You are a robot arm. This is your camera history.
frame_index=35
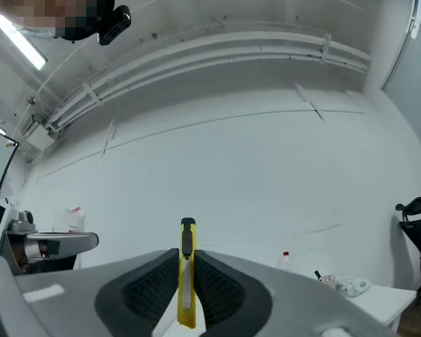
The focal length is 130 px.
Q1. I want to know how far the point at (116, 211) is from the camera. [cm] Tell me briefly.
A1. The depth of the point at (116, 211) is 92.1 cm.

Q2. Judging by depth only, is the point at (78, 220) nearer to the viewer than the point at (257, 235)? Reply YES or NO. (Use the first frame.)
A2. NO

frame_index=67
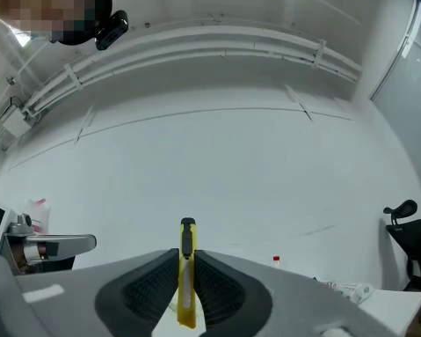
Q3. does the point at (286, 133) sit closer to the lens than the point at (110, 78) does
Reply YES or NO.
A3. YES

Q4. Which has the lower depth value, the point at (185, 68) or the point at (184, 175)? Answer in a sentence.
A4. Comparing how far the point at (185, 68) and the point at (184, 175) are from the camera, the nearer is the point at (184, 175).

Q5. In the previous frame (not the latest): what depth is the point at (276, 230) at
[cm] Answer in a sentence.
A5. Along the camera's viewing axis, the point at (276, 230) is 73.8 cm out.

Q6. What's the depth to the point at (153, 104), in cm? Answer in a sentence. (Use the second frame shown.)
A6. In camera coordinates, the point at (153, 104) has a depth of 123.2 cm.

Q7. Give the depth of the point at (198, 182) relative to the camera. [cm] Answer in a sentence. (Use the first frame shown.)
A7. The point at (198, 182) has a depth from the camera of 95.9 cm.

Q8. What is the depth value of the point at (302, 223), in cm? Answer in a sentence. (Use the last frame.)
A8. The range from the camera to the point at (302, 223) is 67.7 cm.

